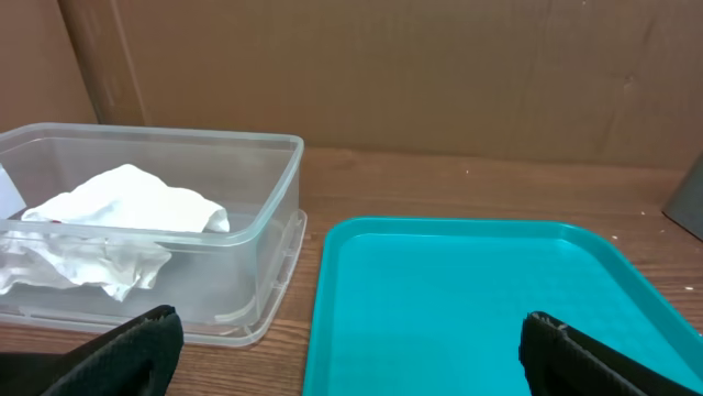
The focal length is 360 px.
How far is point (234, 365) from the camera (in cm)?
26.3
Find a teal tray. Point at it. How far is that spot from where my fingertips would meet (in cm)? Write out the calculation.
Where the fingertips would meet: pixel (349, 325), depth ≈ 9.5 cm
Teal tray: pixel (472, 297), depth ≈ 32.3 cm
Forward = object depth − fingertip depth = 32.3 − 9.5 = 22.8 cm
Right of the fingertips ≈ 11.0 cm
Down from the fingertips ≈ 5.5 cm
Distance = √(forward² + right² + down²) = √(22.8² + 11.0² + 5.5²) = 25.9 cm
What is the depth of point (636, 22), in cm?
48.1
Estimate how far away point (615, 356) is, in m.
0.068
